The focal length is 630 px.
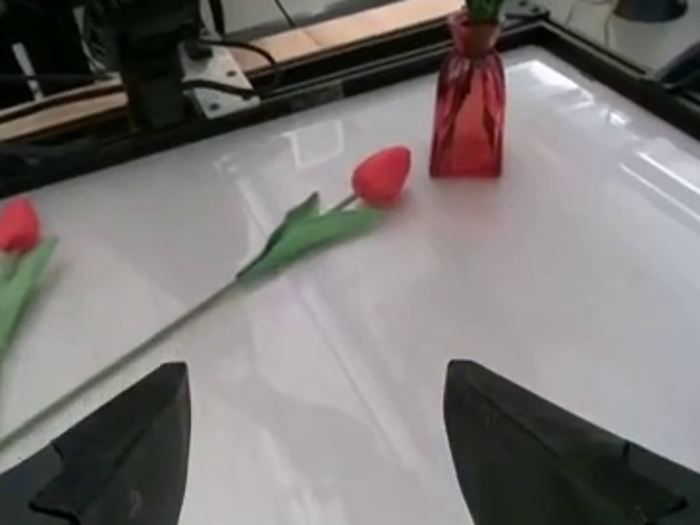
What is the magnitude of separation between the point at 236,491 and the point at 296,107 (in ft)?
1.208

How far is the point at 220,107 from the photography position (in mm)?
552

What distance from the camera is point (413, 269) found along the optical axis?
1.368 ft

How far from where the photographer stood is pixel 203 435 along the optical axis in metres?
0.327

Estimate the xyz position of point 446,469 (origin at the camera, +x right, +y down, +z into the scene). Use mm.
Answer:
(46, 102, 311)

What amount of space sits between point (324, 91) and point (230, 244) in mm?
203

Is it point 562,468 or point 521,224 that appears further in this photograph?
point 521,224

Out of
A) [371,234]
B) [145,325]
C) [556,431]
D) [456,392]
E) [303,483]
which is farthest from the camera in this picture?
[371,234]

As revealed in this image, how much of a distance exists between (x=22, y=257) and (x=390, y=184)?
273 millimetres

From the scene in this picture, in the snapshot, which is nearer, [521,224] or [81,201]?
[521,224]

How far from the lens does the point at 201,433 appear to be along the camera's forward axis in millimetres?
328

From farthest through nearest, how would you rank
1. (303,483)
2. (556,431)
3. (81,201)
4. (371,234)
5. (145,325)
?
(81,201), (371,234), (145,325), (303,483), (556,431)

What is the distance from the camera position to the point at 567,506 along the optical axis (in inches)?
2.90

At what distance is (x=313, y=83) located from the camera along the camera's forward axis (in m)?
0.579

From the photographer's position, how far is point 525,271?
0.411 metres

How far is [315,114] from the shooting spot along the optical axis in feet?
1.857

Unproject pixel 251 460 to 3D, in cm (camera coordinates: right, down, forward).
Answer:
(-5.1, 10.3, 31.6)

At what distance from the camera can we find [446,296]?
15.67 inches

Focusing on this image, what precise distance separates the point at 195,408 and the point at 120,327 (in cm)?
8.8

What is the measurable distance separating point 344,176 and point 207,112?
0.483 ft

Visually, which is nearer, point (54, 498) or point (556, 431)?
point (54, 498)

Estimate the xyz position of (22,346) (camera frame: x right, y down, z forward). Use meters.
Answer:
(-0.213, 0.054, 0.377)

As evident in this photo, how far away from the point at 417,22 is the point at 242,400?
47.2 cm
